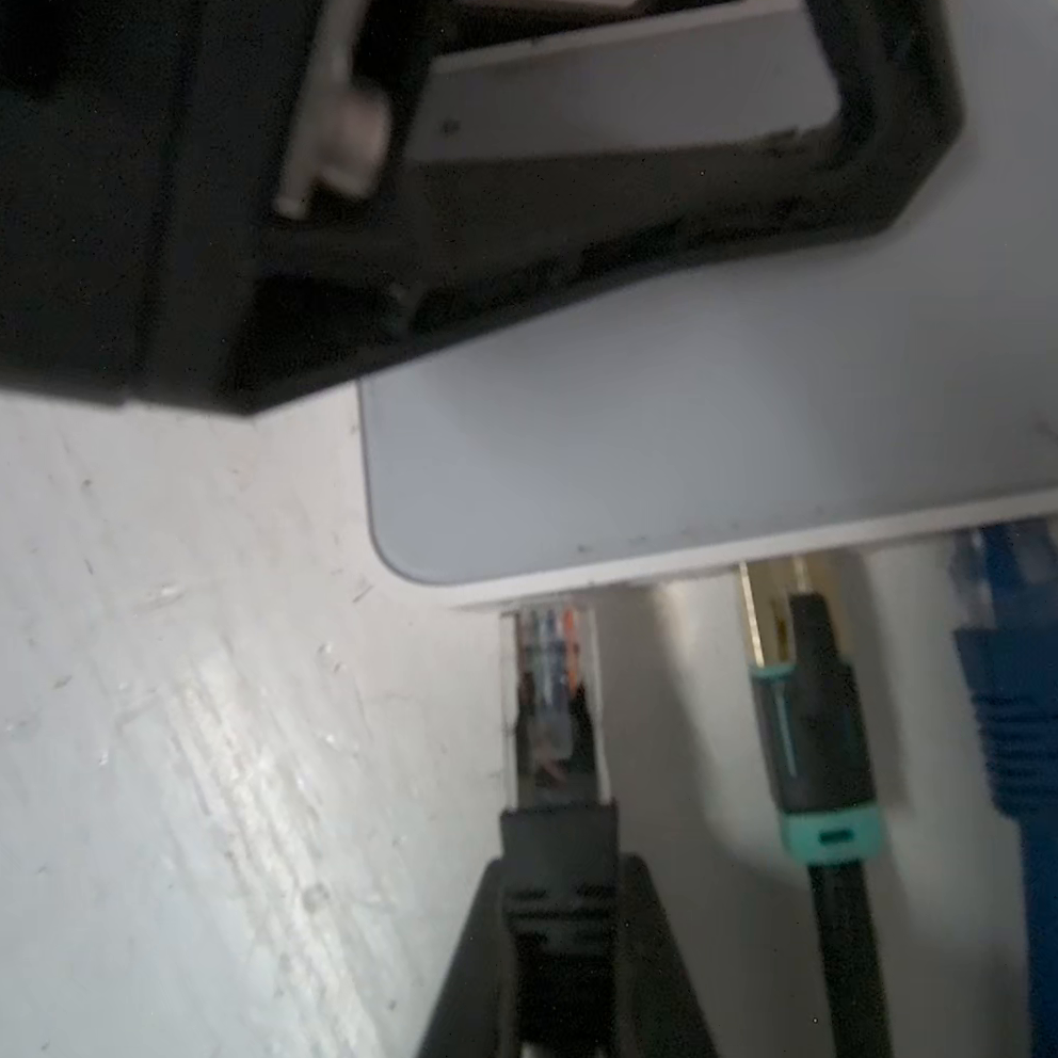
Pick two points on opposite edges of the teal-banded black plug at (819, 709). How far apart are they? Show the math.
True span ≈ 1.2 cm
Opposite edges: (759, 721), (858, 702)
Span in pixels = √((858 − 759)² + (721 − 702)²) = 101 px
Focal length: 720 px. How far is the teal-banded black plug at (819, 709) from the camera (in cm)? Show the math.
Depth = focal length × true span ÷ span in pixels = 720 × 1.2 ÷ 101 = 8.6 cm
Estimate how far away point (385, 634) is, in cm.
10.6
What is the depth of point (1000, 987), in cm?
9.2
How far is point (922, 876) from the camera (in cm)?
9.5
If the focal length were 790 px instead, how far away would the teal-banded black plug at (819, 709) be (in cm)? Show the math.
Depth = focal length × true span ÷ span in pixels = 790 × 1.2 ÷ 101 = 9.4 cm
